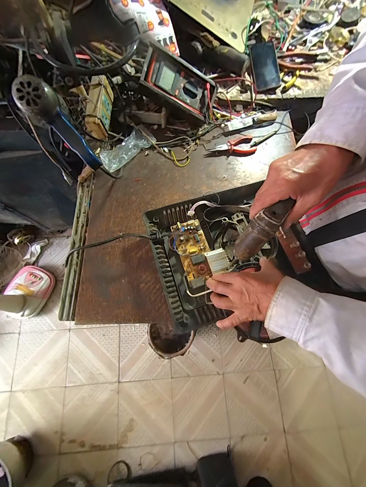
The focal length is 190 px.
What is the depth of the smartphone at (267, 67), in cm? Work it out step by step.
Opposite edges: (260, 42), (268, 91)
True size across the view ≈ 15.5 cm
Size in pixels = √((268 − 260)² + (91 − 42)²) = 50 px
Depth = focal length × true size / size in pixels = 190 × 15.5 / 50 = 58.9 cm
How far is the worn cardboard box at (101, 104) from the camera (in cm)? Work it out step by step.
Opposite edges: (103, 75), (95, 138)
True size across the view ≈ 14.7 cm
Size in pixels = √((103 − 95)² + (138 − 75)²) = 64 px
Depth = focal length × true size / size in pixels = 190 × 14.7 / 64 = 43.6 cm
